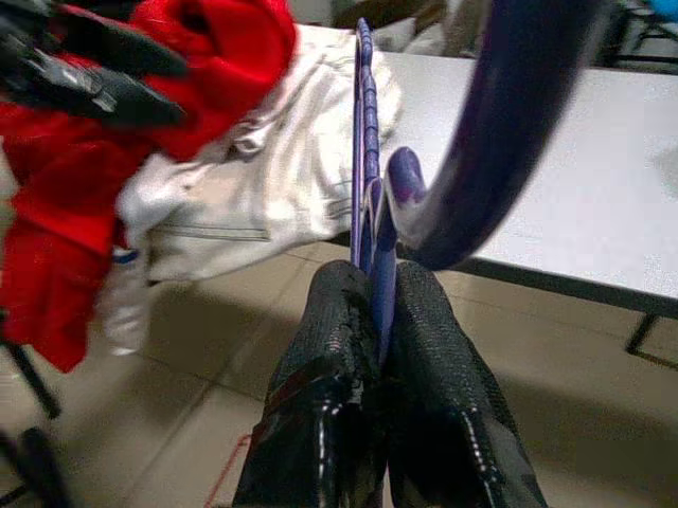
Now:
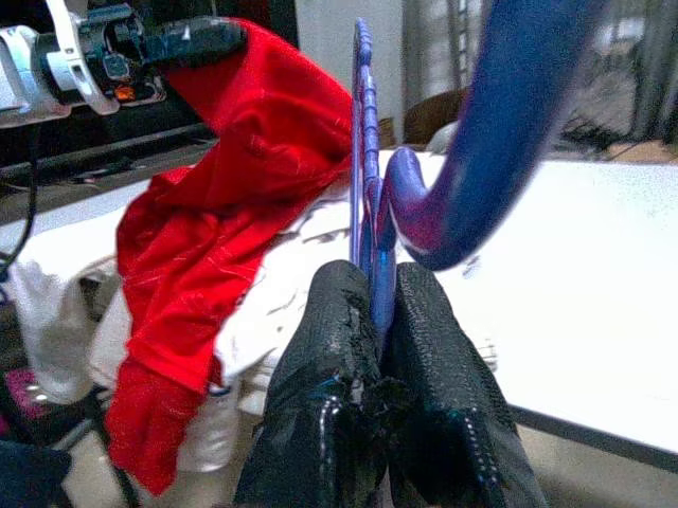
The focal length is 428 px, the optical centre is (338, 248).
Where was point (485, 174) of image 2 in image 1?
on the gripper
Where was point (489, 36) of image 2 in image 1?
on the gripper
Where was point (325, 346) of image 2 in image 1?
on the gripper
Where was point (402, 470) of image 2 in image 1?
on the gripper
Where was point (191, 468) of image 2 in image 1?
[103, 345]
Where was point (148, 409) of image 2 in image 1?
[46, 276]
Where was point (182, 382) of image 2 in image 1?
[82, 243]
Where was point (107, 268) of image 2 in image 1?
out of view
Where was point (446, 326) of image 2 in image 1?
on the gripper
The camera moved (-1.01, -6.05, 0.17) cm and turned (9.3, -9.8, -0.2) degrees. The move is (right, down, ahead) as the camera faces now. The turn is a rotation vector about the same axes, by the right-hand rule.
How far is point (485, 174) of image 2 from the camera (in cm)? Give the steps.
In image 1: it moves with the camera, so can't triangulate
Estimated depth: about 4.9 cm
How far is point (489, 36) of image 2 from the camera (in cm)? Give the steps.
In image 1: it moves with the camera, so can't triangulate
Estimated depth: about 4.7 cm
